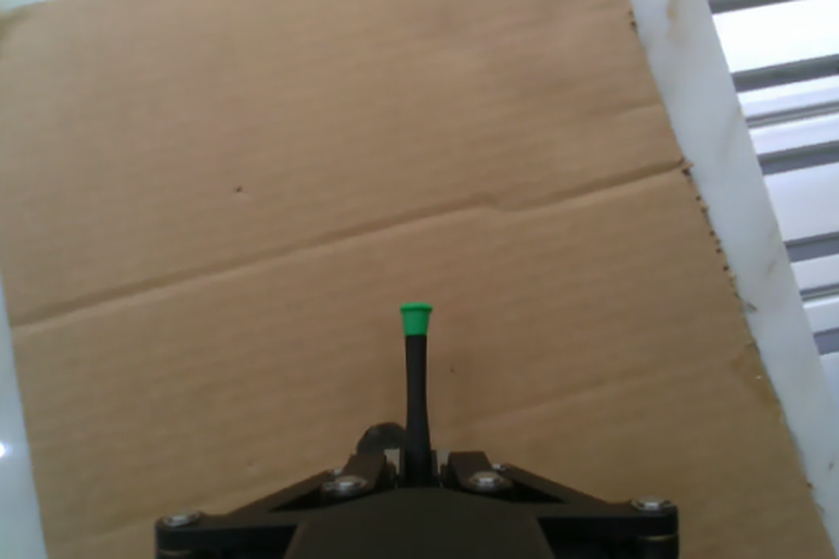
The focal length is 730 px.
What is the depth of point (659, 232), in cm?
30.6
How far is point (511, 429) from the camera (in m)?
0.29
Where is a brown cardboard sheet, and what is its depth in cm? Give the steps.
Position in the image: (298, 153)
Edge pixels: (2, 269), (725, 269)
Span in pixels = 725 - 2 = 723 px
Actual span: about 29.9 cm
Distance from the camera = focal length * actual span / span in pixels = 730 * 29.9 / 723 = 30.2 cm
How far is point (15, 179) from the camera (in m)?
0.31
